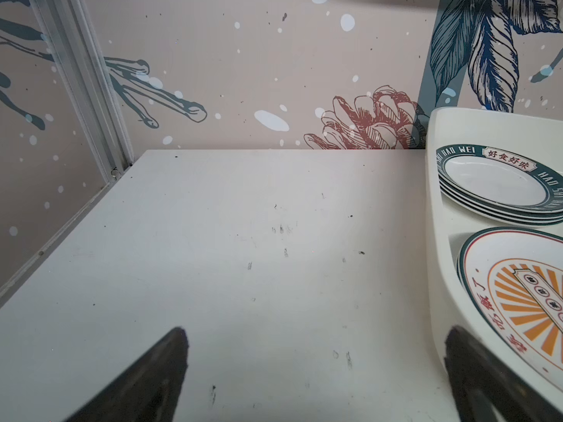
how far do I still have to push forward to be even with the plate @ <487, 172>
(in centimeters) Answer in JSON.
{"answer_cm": 30.4}

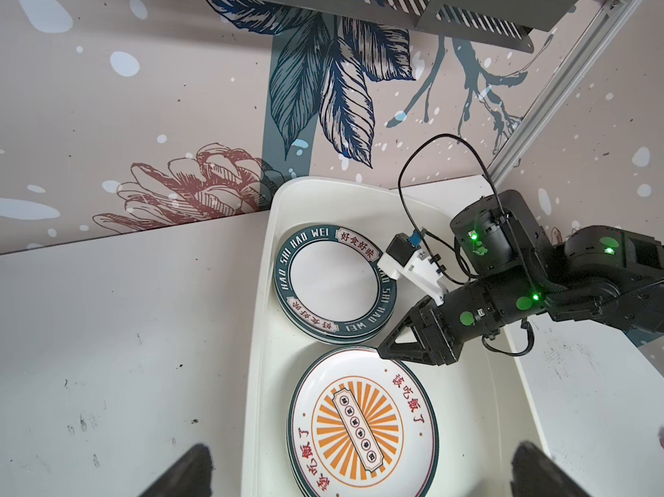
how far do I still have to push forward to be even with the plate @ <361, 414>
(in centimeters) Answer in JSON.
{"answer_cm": 22.4}

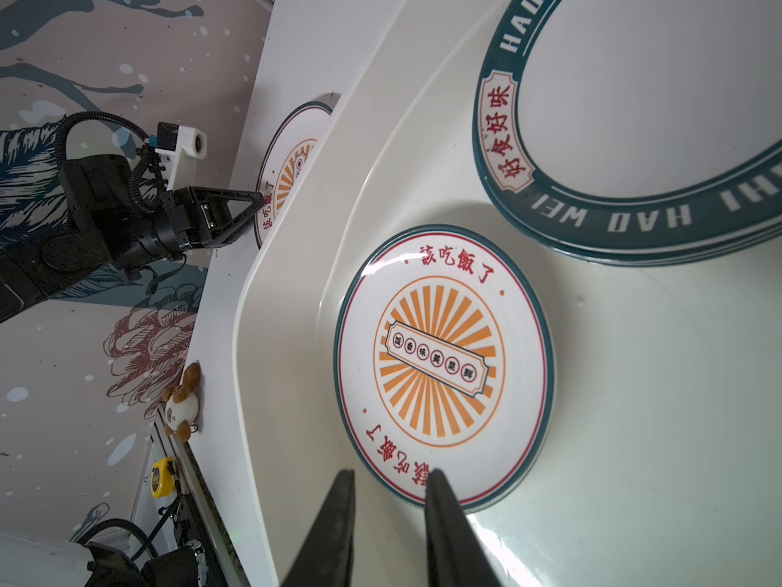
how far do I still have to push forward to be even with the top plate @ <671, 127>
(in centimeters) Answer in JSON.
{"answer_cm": 10.9}

